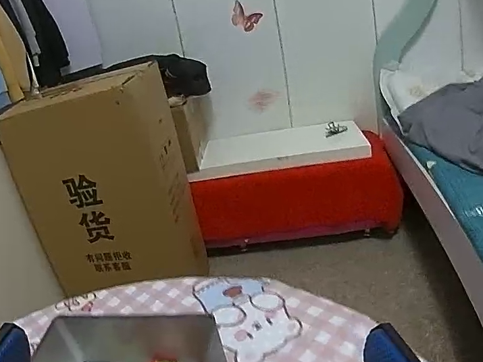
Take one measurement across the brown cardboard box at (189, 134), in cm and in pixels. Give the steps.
Real size ≈ 27.9 cm
Endpoints: (188, 98), (191, 172)
Apparent size = √((191 - 188)² + (172 - 98)²) = 74 px
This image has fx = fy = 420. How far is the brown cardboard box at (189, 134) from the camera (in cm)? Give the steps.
Depth = focal length · real size / apparent size = 420 · 27.9 / 74 = 158.4 cm
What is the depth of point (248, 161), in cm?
150.3
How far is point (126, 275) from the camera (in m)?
1.307
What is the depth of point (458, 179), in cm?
100.0
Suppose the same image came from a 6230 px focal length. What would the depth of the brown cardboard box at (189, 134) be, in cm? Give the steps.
Depth = focal length · real size / apparent size = 6230 · 27.9 / 74 = 2348.9 cm
